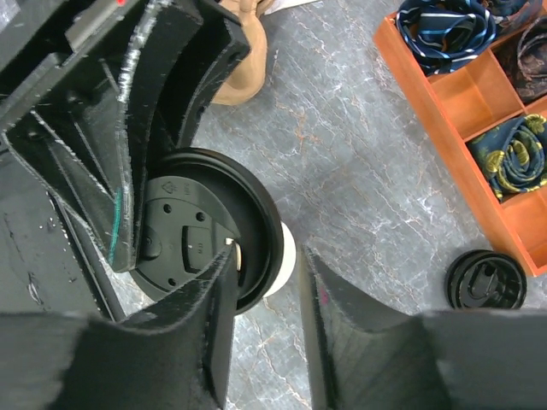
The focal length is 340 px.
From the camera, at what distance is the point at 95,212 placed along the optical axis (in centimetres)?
15.4

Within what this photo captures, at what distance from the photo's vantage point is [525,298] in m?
0.419

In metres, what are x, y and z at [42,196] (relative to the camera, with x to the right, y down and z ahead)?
(-0.293, -0.011, 0.422)

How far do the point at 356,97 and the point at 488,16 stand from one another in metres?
0.157

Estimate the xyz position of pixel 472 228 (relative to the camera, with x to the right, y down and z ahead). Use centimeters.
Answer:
(25.6, 2.9, 42.4)

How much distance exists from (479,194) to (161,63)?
15.57 inches

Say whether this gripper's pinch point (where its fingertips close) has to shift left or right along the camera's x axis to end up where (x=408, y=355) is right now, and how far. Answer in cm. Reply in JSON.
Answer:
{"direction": "right", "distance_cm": 1.7}

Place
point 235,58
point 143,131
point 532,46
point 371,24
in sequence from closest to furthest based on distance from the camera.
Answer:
point 143,131 < point 235,58 < point 532,46 < point 371,24

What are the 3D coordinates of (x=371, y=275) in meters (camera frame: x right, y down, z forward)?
(0.125, 0.088, 0.420)

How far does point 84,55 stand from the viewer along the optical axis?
11.7 cm

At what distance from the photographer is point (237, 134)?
429mm

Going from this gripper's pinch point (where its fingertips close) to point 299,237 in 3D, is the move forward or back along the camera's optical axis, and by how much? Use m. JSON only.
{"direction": "forward", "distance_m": 0.274}

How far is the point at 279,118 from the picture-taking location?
0.431m

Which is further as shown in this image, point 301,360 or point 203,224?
point 301,360

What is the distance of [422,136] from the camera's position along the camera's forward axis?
16.93 inches

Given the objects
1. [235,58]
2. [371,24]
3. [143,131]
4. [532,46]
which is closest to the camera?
[143,131]

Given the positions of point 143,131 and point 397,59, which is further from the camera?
point 397,59

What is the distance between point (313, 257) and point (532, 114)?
1.235 ft

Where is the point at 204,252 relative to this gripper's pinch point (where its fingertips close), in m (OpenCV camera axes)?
(-0.028, 0.000, 0.000)

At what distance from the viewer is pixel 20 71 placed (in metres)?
0.131

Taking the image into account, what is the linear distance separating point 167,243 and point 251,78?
27.8cm

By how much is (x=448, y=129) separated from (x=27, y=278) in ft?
1.779

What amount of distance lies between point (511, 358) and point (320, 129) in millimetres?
416

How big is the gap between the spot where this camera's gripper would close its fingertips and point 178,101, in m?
0.085

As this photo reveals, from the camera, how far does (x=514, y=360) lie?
31 mm

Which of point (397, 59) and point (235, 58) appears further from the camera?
point (397, 59)

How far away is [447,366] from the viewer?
3.1 centimetres
